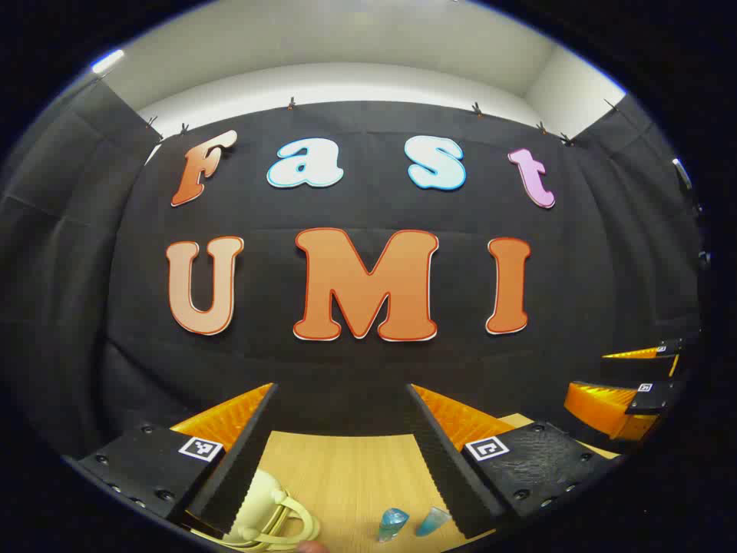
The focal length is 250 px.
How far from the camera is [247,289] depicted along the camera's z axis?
625 millimetres

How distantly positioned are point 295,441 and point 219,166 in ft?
3.644

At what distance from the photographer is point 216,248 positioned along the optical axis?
0.627 metres

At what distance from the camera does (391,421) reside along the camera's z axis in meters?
0.655

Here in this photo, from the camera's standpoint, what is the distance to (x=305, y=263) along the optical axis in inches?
25.68

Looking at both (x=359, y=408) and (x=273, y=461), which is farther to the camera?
(x=359, y=408)

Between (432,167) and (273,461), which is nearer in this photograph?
(273,461)

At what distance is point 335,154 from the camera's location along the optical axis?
0.702 meters

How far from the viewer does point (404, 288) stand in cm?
66.8

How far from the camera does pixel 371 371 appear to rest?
0.653 metres

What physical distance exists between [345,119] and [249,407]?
954 mm

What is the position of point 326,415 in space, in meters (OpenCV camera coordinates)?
(-0.115, 0.479, 0.626)

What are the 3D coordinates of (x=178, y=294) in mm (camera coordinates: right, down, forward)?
(-596, 62, 605)

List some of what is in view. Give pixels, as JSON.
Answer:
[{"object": "cream suitcase", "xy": [261, 510]}, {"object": "wooden table", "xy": [350, 468]}]

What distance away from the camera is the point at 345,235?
0.662 metres

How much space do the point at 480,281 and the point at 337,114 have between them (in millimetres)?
822

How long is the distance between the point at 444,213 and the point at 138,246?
110.2 centimetres
